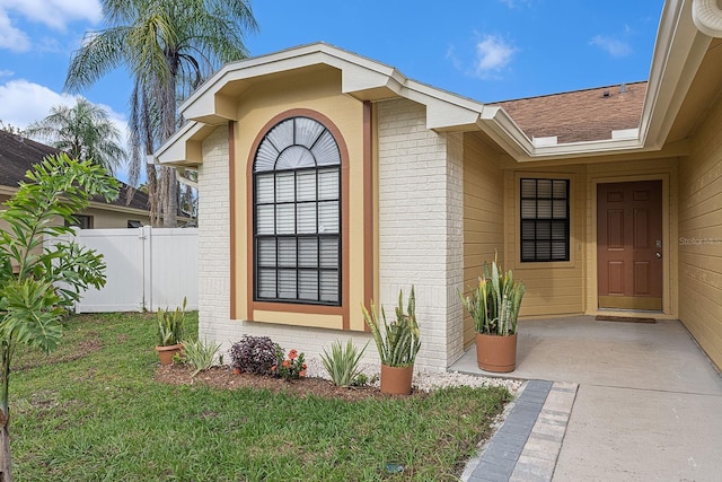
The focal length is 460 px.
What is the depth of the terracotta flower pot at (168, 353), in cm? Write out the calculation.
Edge pixels: (155, 349), (182, 349)
Actual span ≈ 32.4 cm
Span in pixels = 182 − 155 = 27 px
Distance from the camera = focal length × actual span ÷ span in pixels = 460 × 32.4 ÷ 27 = 552.0 cm
